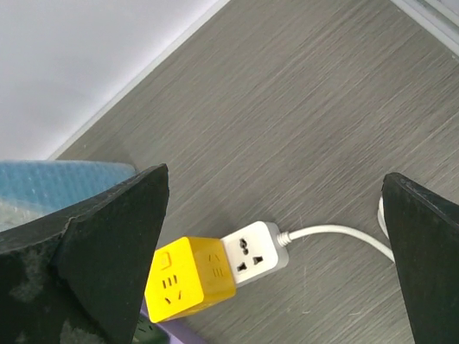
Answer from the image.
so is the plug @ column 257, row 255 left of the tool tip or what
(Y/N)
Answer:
Y
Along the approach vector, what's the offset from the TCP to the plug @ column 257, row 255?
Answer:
6.5 cm
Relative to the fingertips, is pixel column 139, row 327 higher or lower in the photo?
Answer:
lower
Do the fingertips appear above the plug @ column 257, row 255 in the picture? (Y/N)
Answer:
Y
